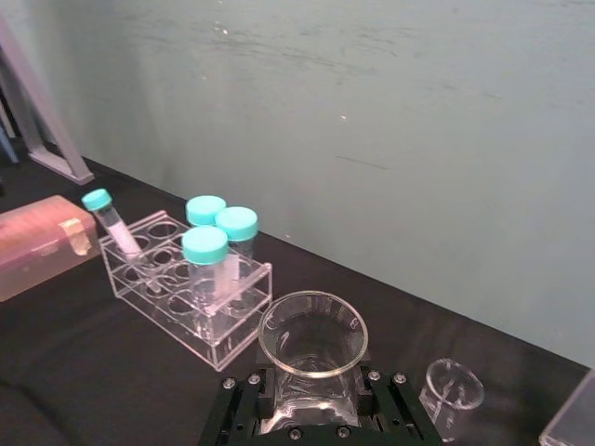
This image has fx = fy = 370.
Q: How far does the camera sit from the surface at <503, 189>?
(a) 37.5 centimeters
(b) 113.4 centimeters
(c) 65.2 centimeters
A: (c)
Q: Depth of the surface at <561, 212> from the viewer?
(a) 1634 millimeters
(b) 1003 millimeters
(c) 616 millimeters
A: (c)
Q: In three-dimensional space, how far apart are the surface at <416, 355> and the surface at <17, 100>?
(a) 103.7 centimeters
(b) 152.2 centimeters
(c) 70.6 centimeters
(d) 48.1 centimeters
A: (c)
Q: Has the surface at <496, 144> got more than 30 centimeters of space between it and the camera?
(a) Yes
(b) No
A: (a)
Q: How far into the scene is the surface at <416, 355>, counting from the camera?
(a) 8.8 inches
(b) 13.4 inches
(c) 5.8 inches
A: (b)
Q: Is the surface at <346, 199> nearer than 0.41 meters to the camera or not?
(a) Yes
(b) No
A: (b)
